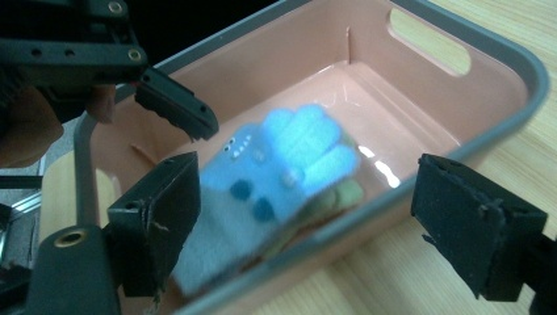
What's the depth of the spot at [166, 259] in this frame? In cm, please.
Roughly 6.4 cm
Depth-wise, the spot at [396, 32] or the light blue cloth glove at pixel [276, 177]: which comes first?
The light blue cloth glove at pixel [276, 177]
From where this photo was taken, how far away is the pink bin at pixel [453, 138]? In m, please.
Roughly 0.230 m
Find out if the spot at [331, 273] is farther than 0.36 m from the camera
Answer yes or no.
No
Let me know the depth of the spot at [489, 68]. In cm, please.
Roughly 17.5 cm
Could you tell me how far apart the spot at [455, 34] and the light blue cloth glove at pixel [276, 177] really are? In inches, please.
Roughly 5.9 in
